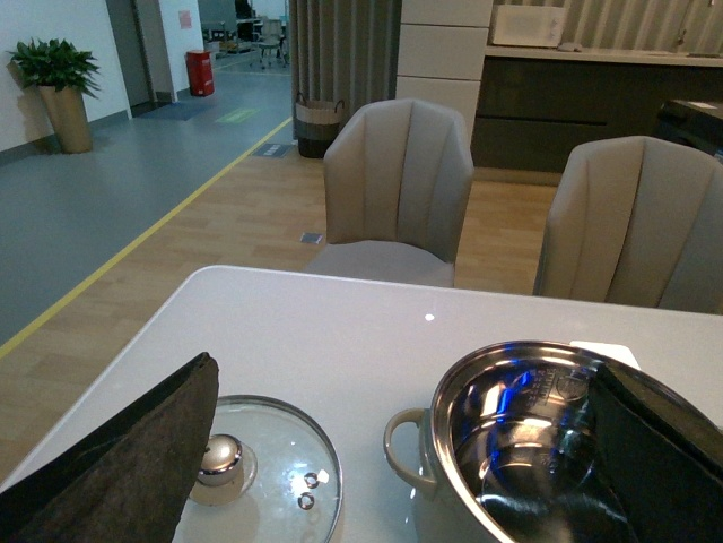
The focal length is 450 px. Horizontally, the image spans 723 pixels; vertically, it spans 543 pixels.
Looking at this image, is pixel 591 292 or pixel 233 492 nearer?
pixel 233 492

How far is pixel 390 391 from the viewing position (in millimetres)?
591

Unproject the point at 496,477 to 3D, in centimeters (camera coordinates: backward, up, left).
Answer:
(-41.7, -18.5, -12.7)

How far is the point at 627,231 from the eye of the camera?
1.128 metres

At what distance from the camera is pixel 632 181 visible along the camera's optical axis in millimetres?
1081

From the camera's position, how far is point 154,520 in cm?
7.6

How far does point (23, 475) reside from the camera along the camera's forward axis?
1.526 ft

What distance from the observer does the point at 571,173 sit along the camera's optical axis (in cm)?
108.1

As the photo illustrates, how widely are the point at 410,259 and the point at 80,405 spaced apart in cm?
109.0

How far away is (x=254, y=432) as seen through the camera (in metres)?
0.514

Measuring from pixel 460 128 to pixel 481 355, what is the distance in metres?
1.075

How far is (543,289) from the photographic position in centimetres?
114.9

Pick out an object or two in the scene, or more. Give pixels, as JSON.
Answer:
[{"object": "potted plant", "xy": [57, 68]}]

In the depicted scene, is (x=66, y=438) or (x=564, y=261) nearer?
(x=66, y=438)

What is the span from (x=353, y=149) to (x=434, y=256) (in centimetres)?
43.8

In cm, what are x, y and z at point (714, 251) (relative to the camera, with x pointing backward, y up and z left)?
(-103.0, 6.2, -81.7)

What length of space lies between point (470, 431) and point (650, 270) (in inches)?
38.33

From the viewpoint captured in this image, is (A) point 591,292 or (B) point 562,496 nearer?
(B) point 562,496
